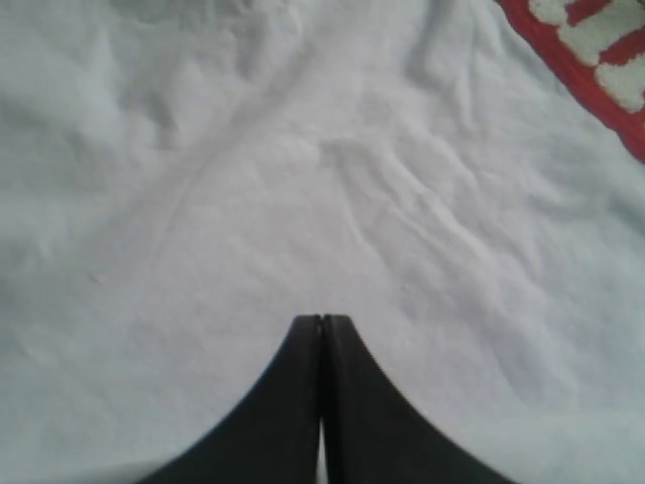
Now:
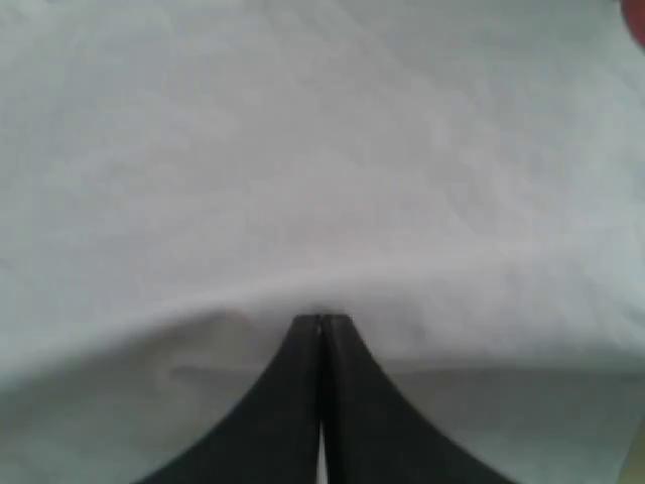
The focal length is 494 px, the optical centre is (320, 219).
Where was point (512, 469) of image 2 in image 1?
out of view
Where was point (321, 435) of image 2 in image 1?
on the gripper
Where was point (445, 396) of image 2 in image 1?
out of view
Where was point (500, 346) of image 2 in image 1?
out of view
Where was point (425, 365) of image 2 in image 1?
out of view
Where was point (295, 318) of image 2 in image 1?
on the gripper
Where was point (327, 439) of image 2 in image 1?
on the gripper
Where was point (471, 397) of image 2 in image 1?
out of view
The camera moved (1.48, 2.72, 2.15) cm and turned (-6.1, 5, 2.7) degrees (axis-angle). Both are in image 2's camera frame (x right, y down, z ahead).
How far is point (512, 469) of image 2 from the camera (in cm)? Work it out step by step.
Same point in image 1: out of view, so can't triangulate
Depth ≈ 15.5 cm
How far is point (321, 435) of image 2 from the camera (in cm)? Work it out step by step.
Same point in image 1: it moves with the camera, so can't triangulate
Depth ≈ 10.4 cm
